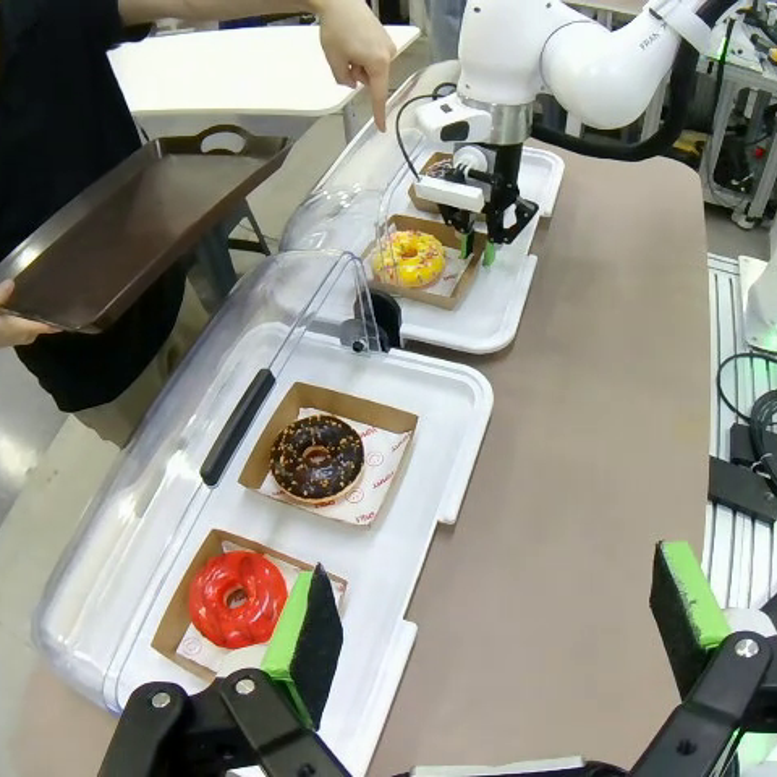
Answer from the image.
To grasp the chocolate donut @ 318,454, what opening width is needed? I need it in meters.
0.090 meters.

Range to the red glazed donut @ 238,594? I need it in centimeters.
47.9 centimeters.

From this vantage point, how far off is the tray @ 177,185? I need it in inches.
21.4 inches.

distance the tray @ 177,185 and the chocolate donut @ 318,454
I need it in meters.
0.317 meters.

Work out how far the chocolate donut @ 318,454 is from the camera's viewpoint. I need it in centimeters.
55.8 centimeters.

